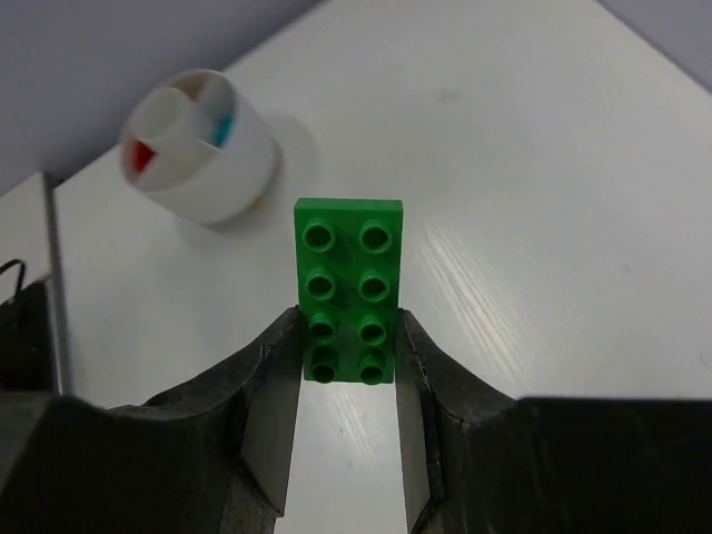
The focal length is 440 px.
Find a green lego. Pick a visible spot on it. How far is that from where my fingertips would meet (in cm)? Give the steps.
Where the fingertips would meet: pixel (349, 319), depth: about 14.9 cm
Green lego: pixel (347, 238), depth: about 12.8 cm
Ahead = object depth - fingertip depth = 12.8 - 14.9 = -2.1 cm
Right of the fingertips: about 0.0 cm
Down from the fingertips: about -2.6 cm
Total distance = sqrt(ahead^2 + right^2 + down^2) = sqrt((-2.1)^2 + 0.0^2 + (-2.6)^2) = 3.3 cm
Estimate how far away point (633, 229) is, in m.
0.35
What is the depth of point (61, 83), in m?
0.57
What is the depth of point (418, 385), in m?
0.08
